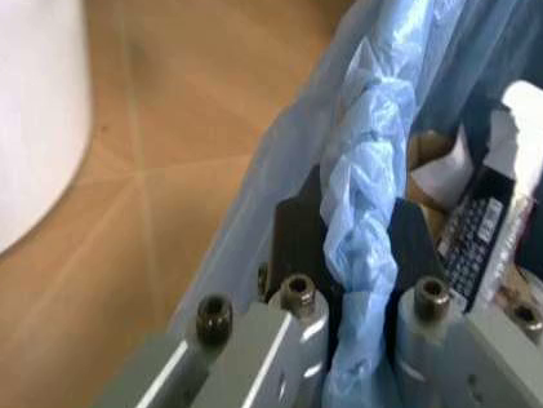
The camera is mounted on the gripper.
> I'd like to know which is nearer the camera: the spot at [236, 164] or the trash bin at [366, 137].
The trash bin at [366, 137] sits closer.
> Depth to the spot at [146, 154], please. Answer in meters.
Around 0.537m.
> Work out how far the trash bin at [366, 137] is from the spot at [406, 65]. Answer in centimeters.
They're about 2.4cm apart.
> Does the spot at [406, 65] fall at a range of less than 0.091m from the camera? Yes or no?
No.
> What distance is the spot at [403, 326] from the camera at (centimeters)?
That's 8.9cm.
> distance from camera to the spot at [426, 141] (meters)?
Close to 0.200m.
